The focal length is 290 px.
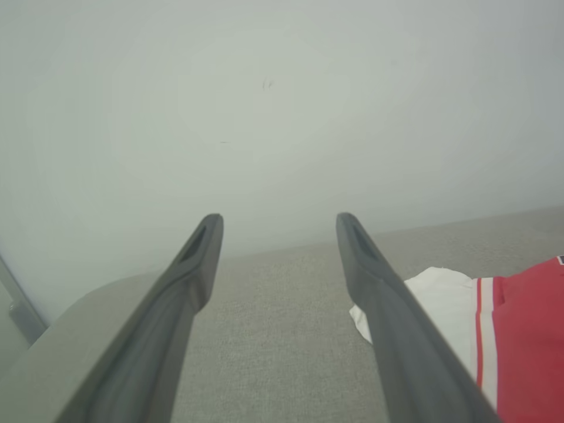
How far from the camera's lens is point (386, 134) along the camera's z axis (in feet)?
1.877

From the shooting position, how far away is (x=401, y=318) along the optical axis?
6.3 cm

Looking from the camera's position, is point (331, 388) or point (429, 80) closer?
point (331, 388)

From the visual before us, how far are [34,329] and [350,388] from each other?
2.999ft

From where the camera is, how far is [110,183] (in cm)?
61.7

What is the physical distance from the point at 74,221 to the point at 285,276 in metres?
0.545

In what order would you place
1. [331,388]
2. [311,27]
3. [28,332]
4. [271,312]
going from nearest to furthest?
[331,388], [271,312], [311,27], [28,332]

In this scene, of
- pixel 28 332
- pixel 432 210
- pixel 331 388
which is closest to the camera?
pixel 331 388

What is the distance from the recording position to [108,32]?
19.90 inches

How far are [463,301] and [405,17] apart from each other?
0.489 meters

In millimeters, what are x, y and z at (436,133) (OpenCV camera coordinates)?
(316, -161, 570)

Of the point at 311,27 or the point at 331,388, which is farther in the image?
the point at 311,27

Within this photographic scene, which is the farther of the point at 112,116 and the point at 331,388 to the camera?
the point at 112,116

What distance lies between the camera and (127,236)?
669 mm

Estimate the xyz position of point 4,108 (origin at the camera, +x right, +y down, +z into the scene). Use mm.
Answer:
(-559, -207, 554)

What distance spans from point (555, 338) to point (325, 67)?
0.505 meters

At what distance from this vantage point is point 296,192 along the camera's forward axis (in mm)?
621

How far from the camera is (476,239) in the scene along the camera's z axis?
39.1 cm

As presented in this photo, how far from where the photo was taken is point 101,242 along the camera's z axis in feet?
2.218

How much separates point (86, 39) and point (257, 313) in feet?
1.884

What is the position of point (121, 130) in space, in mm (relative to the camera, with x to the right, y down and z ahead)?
(-323, -163, 574)

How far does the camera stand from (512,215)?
442mm

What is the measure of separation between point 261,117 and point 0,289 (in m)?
0.763
